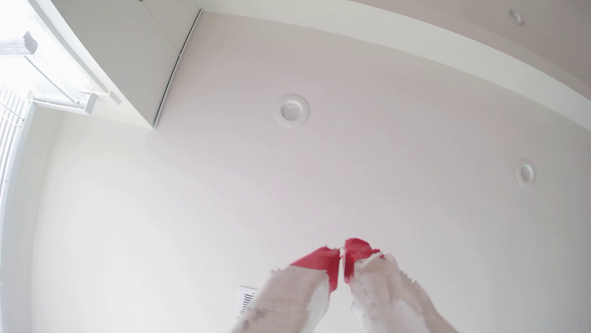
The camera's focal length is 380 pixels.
Do you have the plain white ceiling in sight? Return JSON.
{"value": true}
how far is it point (251,236) to point (54,161)
Measure in inches. Return JSON.
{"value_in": 30.1}
From where this photo was taken, how far away is point (564,261)? Measure in inches. Return JSON.
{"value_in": 40.5}
